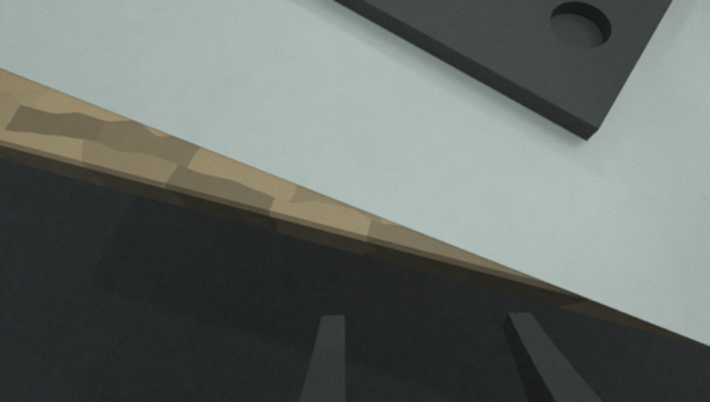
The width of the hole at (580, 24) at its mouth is 31 mm.
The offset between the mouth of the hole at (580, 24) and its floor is 8 mm.
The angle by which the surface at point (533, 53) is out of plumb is 90°.
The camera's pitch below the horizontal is 69°.
